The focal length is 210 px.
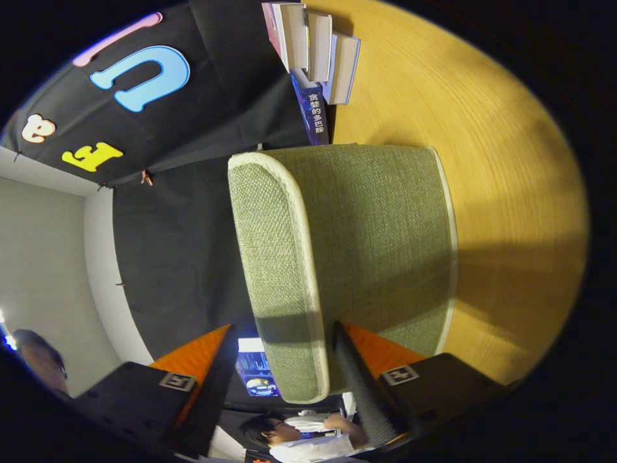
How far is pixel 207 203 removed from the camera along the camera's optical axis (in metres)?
1.039

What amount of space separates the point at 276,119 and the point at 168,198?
2.710 ft

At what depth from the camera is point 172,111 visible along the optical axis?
59.9 cm

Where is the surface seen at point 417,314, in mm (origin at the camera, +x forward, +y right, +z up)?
(154, 98, -81)

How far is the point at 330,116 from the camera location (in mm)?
406

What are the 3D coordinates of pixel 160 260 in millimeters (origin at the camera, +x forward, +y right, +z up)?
(1061, -910, -201)

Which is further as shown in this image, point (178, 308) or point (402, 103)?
point (178, 308)

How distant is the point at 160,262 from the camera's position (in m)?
1.060

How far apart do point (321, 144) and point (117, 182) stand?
4.955 feet

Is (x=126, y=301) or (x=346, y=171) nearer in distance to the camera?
(x=346, y=171)

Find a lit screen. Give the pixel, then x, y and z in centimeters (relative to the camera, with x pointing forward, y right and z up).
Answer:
(254, 373), at (83.1, -25.6, -84.4)

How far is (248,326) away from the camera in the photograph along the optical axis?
0.992 meters

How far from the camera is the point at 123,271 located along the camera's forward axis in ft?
3.575

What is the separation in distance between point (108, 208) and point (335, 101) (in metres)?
1.866

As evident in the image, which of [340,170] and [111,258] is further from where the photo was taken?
[111,258]

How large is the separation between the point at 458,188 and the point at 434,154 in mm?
41

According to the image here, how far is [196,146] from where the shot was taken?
36.56 inches

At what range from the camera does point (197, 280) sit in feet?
3.385

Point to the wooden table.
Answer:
(511,193)

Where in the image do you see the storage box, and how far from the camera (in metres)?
(376,257), 0.144 metres
